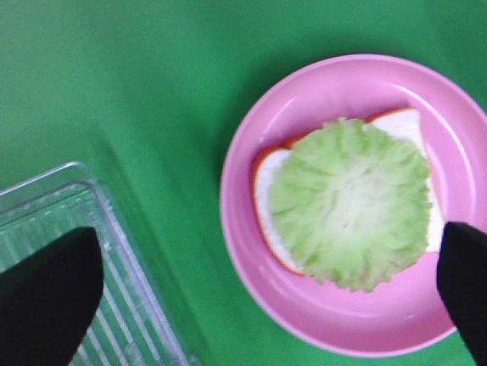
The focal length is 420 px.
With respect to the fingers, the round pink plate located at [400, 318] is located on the right.
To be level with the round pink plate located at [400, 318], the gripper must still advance 138 millimeters.
